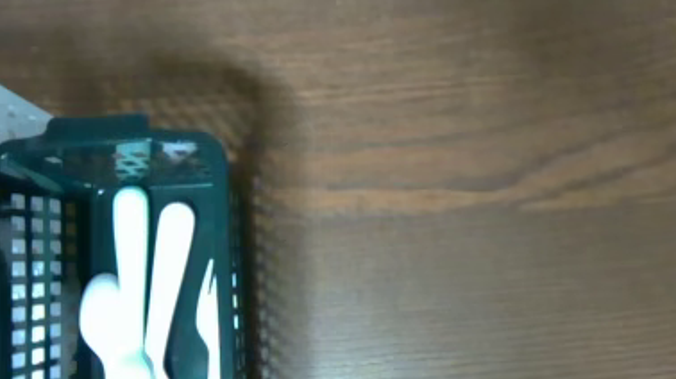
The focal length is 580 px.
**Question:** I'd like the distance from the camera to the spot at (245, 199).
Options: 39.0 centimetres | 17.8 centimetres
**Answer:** 39.0 centimetres

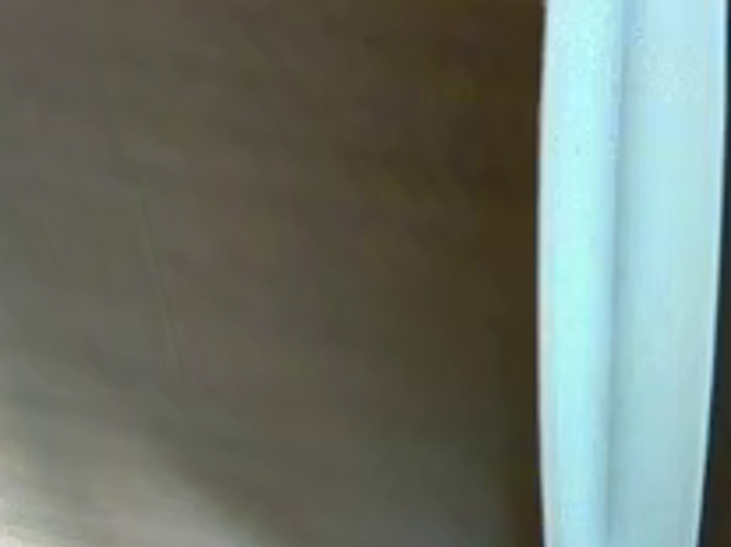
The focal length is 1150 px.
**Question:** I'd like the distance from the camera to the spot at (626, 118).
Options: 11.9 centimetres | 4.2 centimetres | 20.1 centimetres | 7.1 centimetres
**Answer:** 7.1 centimetres

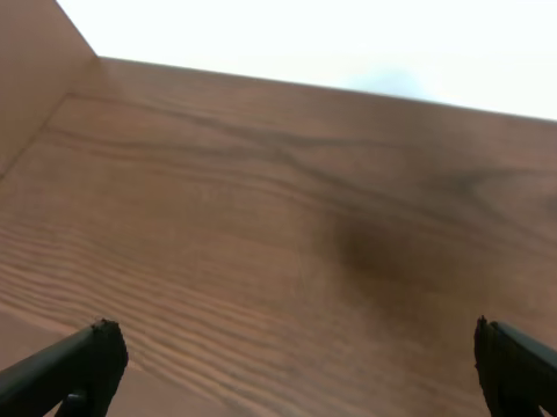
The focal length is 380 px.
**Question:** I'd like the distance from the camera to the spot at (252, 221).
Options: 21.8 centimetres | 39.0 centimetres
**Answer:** 39.0 centimetres

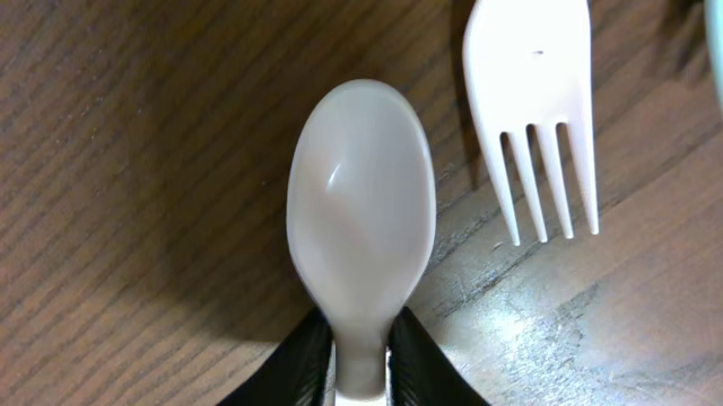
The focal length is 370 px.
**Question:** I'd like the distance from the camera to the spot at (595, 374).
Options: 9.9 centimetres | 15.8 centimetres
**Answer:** 9.9 centimetres

